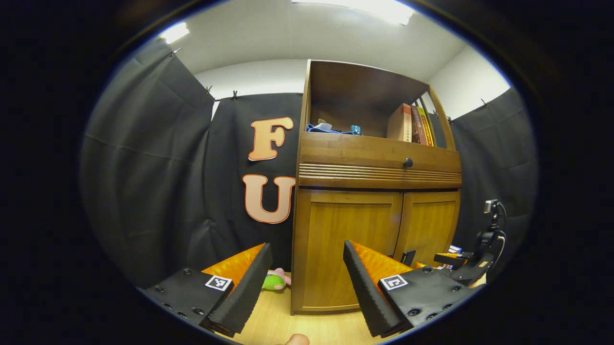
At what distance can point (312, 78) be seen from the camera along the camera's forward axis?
23.34 inches

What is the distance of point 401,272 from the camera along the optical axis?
0.071 metres

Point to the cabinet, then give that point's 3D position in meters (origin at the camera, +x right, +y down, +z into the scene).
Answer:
(374, 162), at (0.165, -0.036, 0.345)

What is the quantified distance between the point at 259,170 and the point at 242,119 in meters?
0.452

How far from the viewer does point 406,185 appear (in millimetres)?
334

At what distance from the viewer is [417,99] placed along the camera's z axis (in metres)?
0.563

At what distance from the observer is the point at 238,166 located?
0.846 meters

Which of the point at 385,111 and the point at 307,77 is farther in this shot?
the point at 385,111

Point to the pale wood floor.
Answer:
(273, 320)

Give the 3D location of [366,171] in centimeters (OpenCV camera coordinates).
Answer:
(14.1, -1.1, 34.2)

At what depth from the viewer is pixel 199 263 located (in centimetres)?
57.6

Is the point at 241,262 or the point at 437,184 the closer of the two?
the point at 241,262

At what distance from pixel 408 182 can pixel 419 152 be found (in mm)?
109

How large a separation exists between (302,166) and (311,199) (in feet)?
0.284

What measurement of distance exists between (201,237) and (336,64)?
1194mm

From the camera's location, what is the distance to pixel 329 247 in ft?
1.080

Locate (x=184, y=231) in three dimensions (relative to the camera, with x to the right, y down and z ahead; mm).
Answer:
(-636, 333, 562)

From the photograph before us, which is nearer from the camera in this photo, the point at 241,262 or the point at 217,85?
the point at 241,262

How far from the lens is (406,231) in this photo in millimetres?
328
